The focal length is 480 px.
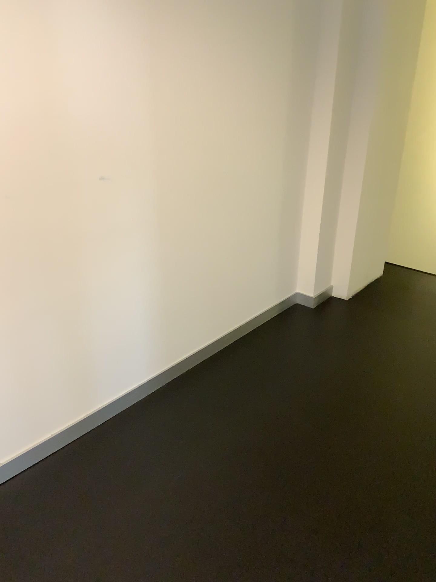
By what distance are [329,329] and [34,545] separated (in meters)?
1.96

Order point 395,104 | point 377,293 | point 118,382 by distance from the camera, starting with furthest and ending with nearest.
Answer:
point 377,293 > point 395,104 > point 118,382

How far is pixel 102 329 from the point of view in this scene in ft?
6.70

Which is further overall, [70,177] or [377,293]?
[377,293]

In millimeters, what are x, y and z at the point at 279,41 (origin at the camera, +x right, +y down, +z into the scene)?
(299, -1230, 2398)

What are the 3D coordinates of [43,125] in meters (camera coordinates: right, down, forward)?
(-0.58, -0.54, 1.59)

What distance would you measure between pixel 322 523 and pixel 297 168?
1917mm

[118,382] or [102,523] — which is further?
[118,382]

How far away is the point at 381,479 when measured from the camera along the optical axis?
6.20ft

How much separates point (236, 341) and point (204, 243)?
0.69m

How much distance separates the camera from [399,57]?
2.92m

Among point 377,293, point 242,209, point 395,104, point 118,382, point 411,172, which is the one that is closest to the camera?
point 118,382

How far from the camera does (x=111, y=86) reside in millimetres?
1750

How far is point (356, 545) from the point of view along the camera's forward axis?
5.34ft

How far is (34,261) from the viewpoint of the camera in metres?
1.71

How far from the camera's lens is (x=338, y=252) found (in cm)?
321

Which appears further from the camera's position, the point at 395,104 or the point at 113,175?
the point at 395,104

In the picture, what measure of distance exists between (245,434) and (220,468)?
0.23 m

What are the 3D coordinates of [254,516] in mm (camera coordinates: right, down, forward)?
(126, 809, 1728)

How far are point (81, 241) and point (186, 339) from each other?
86 centimetres

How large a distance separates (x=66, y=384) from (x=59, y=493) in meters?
0.41

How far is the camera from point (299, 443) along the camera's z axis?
81.3 inches

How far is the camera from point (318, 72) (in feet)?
8.71
